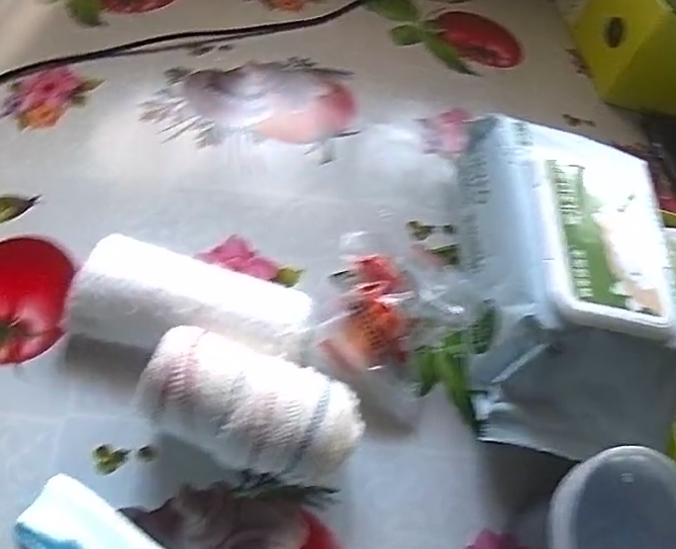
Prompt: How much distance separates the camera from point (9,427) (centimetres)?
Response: Somewhere near 23.2 cm.

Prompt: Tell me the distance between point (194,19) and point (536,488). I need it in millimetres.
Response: It's about 349 mm.

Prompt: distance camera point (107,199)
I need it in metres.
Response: 0.298 m.

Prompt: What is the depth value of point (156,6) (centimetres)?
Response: I'd estimate 38.6 cm.

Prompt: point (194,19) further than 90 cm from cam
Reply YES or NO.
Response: NO

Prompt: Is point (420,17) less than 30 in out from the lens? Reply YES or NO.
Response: YES

